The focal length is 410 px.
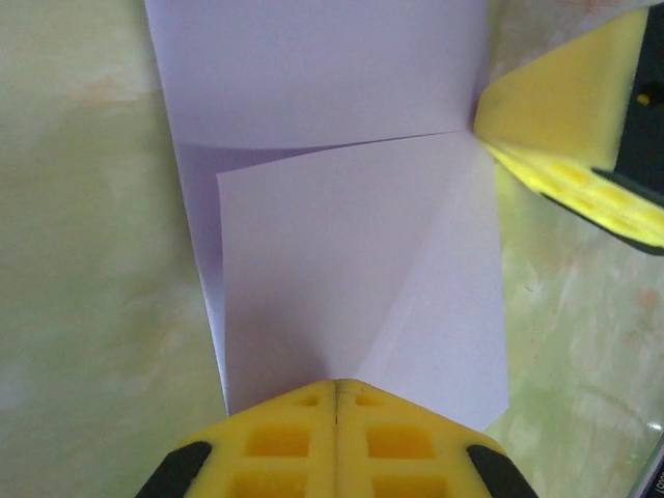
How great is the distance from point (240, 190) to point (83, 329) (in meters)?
0.04

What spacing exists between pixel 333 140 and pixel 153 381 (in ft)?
0.20

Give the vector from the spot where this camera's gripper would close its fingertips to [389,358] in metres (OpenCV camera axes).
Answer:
(0.014, -0.001, 0.011)

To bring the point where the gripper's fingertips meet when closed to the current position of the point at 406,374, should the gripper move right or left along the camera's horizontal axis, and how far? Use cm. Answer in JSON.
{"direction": "right", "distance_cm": 1.9}

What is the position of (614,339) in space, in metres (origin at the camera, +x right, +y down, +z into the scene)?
(0.146, 0.047, 0.208)

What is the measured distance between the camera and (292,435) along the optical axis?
71 mm

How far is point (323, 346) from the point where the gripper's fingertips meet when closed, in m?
0.009

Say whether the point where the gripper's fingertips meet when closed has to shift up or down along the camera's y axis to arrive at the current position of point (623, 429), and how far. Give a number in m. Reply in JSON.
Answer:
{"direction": "down", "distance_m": 0.072}

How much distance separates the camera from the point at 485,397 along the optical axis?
0.450ft

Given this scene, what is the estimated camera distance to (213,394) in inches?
3.08

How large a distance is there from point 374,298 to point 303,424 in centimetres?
3.9

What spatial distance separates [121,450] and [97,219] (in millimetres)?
40

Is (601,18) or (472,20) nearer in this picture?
(472,20)

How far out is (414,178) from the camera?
0.11m

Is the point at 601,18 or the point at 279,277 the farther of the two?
the point at 601,18

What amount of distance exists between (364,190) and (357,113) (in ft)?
0.06

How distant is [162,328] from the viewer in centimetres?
7.1

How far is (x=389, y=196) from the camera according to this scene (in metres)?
0.10

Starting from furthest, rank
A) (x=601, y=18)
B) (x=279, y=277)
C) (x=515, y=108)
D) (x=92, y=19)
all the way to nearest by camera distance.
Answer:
(x=601, y=18) > (x=515, y=108) > (x=279, y=277) > (x=92, y=19)

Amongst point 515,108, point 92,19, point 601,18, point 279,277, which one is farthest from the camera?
point 601,18

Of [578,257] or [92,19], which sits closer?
[92,19]

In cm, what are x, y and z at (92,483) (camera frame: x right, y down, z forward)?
(-4.0, 3.9, 6.7)

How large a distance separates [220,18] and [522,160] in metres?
0.09

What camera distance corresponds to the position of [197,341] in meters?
0.08

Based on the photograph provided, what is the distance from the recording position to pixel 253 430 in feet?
0.23

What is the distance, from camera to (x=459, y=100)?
11.5cm

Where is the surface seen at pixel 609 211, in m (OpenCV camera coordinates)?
(0.076, -0.010, 0.110)
